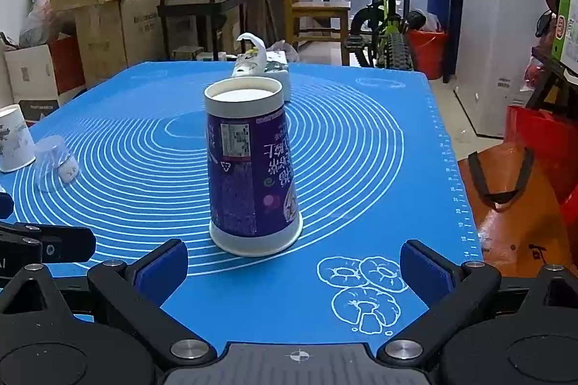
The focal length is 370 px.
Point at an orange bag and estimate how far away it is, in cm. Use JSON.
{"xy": [514, 206], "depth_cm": 61.2}
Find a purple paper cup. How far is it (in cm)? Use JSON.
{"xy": [255, 217], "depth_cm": 26.4}
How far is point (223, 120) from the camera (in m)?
0.23
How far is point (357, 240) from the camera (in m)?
0.29
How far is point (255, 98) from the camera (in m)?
0.23
